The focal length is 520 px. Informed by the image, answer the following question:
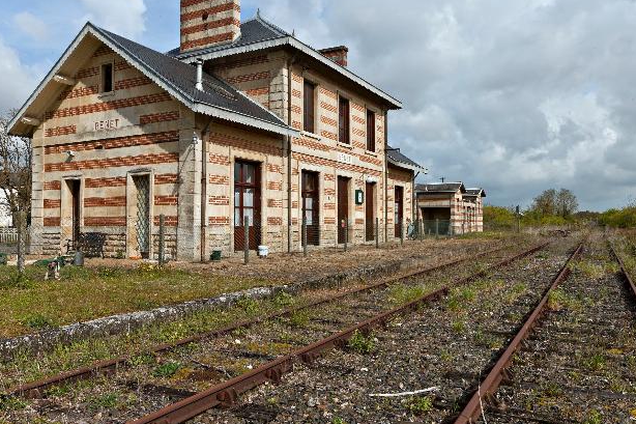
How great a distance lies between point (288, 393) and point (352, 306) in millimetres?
3920

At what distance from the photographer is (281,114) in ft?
55.1

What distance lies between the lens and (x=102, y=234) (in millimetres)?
15274

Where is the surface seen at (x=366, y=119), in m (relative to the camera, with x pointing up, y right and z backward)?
(4.02, 2.11, -22.51)

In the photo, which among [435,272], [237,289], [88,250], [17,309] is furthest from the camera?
[88,250]

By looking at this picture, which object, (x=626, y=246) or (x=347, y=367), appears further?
(x=626, y=246)

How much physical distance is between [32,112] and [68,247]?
4.56 metres

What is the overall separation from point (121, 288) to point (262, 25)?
43.7 feet

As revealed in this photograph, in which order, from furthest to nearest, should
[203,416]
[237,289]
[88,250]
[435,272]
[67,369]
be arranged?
1. [88,250]
2. [435,272]
3. [237,289]
4. [67,369]
5. [203,416]

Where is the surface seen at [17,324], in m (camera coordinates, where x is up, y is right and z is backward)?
(-1.28, -3.41, -6.07)

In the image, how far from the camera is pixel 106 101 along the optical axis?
51.4 feet

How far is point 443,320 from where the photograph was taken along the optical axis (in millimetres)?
6934

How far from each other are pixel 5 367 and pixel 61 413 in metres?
1.50

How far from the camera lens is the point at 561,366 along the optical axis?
4.81 metres

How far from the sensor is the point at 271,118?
53.3 feet

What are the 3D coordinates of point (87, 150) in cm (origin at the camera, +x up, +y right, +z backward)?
(185, -695, -1600)

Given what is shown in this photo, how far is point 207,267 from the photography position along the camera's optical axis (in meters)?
12.2

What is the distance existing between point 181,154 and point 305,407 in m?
11.1

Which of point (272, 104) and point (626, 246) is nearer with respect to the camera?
point (272, 104)

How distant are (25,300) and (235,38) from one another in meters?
12.9

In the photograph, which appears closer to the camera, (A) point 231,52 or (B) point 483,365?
(B) point 483,365

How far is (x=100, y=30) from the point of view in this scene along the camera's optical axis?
15.0 metres

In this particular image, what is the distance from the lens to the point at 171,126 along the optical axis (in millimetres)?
14221
